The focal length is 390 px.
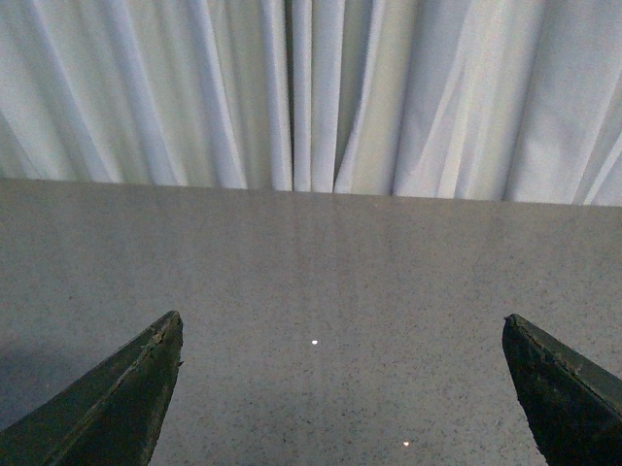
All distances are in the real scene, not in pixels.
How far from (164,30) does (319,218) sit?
0.382 metres

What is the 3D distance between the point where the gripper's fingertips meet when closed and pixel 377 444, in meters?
0.251

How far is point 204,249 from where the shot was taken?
543 millimetres

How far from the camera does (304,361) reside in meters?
0.373

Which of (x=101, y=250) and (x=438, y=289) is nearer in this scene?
(x=438, y=289)

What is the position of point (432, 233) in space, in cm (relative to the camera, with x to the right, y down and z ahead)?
(17.7, -0.6, 56.3)

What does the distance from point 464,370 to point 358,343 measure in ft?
0.334

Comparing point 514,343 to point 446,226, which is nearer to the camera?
point 514,343

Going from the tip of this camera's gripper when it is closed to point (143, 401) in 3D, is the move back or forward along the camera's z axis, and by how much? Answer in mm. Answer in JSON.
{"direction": "back", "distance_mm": 21}

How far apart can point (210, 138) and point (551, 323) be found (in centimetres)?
57.9

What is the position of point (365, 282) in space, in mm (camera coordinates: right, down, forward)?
(67, 55, 473)

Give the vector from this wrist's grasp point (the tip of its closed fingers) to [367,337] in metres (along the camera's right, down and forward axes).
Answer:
(0.050, 0.080, 0.298)

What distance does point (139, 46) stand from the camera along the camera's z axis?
0.591 m

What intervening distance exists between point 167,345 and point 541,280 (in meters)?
0.492

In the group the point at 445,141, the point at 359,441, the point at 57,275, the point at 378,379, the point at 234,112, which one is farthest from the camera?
the point at 234,112

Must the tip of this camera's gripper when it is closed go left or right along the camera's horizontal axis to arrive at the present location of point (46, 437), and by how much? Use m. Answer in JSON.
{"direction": "left", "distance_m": 0.049}

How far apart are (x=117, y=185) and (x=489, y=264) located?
0.657 metres

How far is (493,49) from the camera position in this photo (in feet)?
1.714

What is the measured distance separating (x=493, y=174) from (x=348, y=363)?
1.439 feet

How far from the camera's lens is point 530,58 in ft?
1.754

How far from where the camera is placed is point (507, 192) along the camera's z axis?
64.1 centimetres

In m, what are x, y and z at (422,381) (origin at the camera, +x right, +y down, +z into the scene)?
(0.101, 0.131, 0.351)

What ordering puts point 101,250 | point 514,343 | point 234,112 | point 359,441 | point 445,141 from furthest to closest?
point 234,112
point 445,141
point 101,250
point 359,441
point 514,343

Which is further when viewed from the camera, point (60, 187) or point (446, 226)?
point (60, 187)

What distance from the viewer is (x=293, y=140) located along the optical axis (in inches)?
25.78

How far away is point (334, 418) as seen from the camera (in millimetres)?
322

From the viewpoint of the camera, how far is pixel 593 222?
57.6 centimetres
